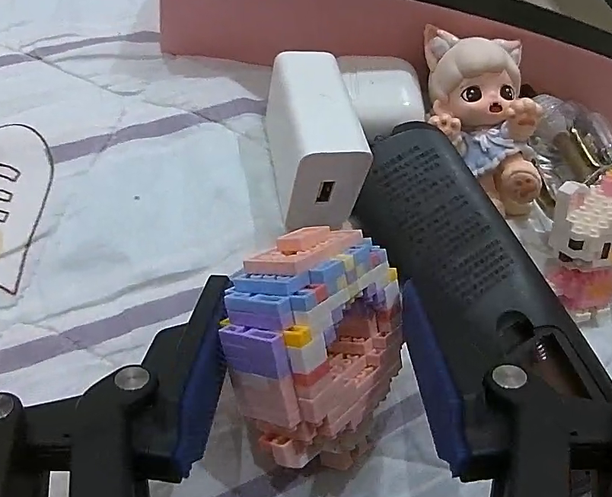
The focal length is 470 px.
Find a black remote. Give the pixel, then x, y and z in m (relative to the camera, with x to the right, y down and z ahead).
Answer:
(449,216), at (0.048, -0.010, 0.152)

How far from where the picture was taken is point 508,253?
5.60 inches

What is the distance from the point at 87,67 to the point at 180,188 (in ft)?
0.246

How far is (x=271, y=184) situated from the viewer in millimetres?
165

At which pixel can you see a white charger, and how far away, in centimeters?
(320, 140), 13.7 centimeters

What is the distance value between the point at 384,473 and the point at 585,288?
0.331ft

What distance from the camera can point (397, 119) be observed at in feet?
0.576

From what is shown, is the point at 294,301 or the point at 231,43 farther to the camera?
the point at 231,43

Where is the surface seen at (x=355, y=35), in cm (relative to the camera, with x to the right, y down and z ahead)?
(2.1, -8.9, 18.2)

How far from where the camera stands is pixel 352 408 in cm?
10.8

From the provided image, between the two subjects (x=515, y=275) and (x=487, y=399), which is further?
(x=515, y=275)

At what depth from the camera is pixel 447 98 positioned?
0.572 ft

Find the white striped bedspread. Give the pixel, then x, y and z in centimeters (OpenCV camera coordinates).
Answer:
(99, 201), at (-6.9, -1.4, 14.6)

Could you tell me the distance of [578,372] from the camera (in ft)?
0.398

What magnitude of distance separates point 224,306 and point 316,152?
0.055 meters

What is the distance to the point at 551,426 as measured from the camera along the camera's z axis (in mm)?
67

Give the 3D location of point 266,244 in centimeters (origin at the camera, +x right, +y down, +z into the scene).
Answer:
(-1.3, -0.1, 15.3)

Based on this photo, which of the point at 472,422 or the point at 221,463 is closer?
the point at 472,422

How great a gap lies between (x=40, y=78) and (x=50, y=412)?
0.147m

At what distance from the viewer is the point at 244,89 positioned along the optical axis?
18.5 cm

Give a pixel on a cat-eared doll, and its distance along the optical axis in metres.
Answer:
(487, 117), 0.168 metres
